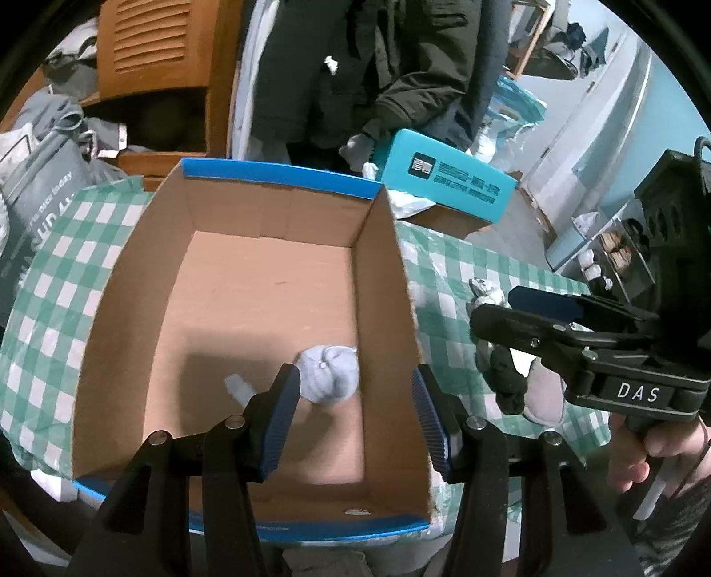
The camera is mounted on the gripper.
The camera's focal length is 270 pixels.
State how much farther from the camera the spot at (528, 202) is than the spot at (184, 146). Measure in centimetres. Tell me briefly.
Approximately 100.3 cm.
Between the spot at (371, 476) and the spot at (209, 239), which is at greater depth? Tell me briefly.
The farther one is the spot at (209, 239).
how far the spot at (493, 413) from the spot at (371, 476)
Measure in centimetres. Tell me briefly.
Somewhere around 18.4 cm.
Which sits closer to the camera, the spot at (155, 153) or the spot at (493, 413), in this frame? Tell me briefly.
Going with the spot at (493, 413).
